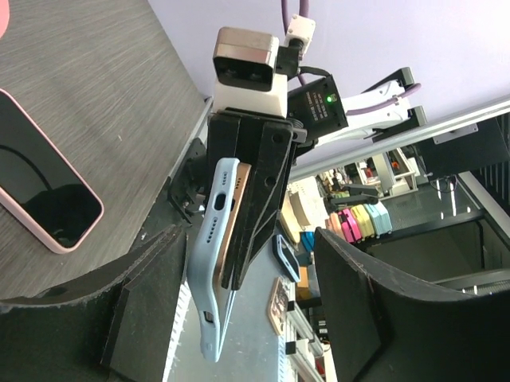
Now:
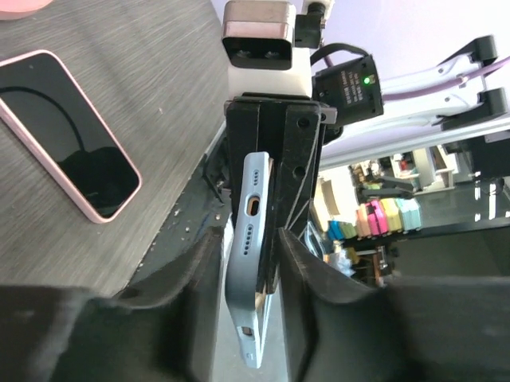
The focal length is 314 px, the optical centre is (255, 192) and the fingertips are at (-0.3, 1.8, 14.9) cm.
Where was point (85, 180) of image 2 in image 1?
[45, 212]
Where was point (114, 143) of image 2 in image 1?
[77, 178]
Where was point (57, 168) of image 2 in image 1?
[14, 202]
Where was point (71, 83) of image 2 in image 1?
[26, 120]
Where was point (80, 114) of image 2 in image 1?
[39, 152]
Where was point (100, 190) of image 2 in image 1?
[63, 225]
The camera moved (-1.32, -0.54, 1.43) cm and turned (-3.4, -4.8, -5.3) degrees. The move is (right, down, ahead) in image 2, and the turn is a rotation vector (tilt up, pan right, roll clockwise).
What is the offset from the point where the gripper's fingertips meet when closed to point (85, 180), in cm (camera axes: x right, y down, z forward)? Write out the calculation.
In image 1: (45, 212)
Lens distortion: small
With the camera's turn undone = (45, 212) rotated by (3.4, 4.8, 5.3) degrees = (81, 176)
Disparity in x = 81 − 85 = -4 px, too small to triangulate
Depth by eye ≈ 27.9 cm
Right of the camera ≈ -15.3 cm
Down from the camera ≈ -1.1 cm
From the fingertips = (right, down, depth) − fingertips = (-15.3, -1.1, 27.9) − (-0.3, 1.8, 14.9) = (-15.0, -2.9, 13.0) cm
Between the fingers? no
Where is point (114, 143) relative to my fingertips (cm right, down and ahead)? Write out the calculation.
In image 1: (77, 178)
Lens distortion: small
With the camera's turn undone = (77, 178) rotated by (3.4, 4.8, 5.3) degrees = (112, 146)
Disparity in y = 146 − 143 = 3 px, too small to triangulate
Depth by eye ≈ 31.6 cm
Right of the camera ≈ -14.4 cm
Down from the camera ≈ -5.0 cm
From the fingertips = (right, down, depth) − fingertips = (-14.4, -5.0, 31.6) − (-0.3, 1.8, 14.9) = (-14.1, -6.8, 16.7) cm
Between the fingers? no
